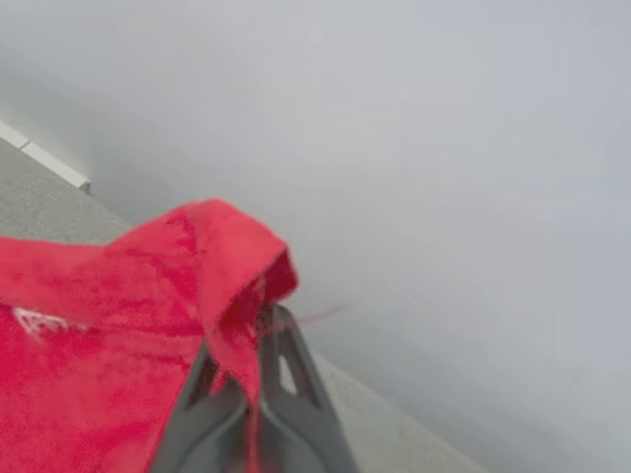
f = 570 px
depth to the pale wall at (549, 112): 0.38m.
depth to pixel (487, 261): 0.45m.
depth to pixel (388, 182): 0.45m.
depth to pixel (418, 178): 0.44m.
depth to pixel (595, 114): 0.37m.
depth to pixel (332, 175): 0.47m.
